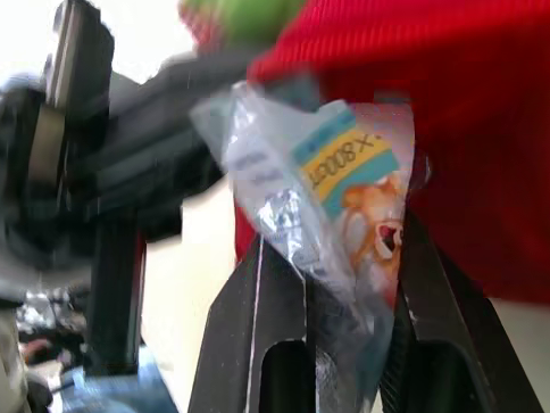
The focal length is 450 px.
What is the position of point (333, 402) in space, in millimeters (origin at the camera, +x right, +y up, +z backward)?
(9, -30, -70)

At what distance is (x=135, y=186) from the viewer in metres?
0.117

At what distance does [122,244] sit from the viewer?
12.5cm

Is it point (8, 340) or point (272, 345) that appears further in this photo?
point (8, 340)

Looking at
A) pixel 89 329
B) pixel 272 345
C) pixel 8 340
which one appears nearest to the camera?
pixel 272 345

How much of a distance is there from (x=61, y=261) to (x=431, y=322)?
11.4 cm

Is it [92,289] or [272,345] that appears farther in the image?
[92,289]

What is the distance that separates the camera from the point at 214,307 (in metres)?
0.066

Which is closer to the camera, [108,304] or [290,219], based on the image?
[290,219]

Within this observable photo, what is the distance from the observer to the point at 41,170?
119 mm

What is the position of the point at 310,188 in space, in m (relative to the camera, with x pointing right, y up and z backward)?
(0.005, 0.003, -0.064)

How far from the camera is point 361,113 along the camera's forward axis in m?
0.072

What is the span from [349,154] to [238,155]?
0.057ft

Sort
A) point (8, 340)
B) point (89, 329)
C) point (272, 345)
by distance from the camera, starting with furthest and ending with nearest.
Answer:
point (8, 340)
point (89, 329)
point (272, 345)

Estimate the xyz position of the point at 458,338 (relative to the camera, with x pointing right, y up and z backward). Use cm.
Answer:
(2.4, -1.7, -5.8)

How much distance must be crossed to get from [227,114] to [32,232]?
8.2 cm

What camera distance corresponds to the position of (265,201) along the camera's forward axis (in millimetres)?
68

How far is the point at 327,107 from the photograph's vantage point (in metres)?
0.068

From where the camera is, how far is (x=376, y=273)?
0.062 meters

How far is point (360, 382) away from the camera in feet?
0.218

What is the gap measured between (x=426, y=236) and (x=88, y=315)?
8.8 centimetres

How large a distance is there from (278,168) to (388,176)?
0.052ft
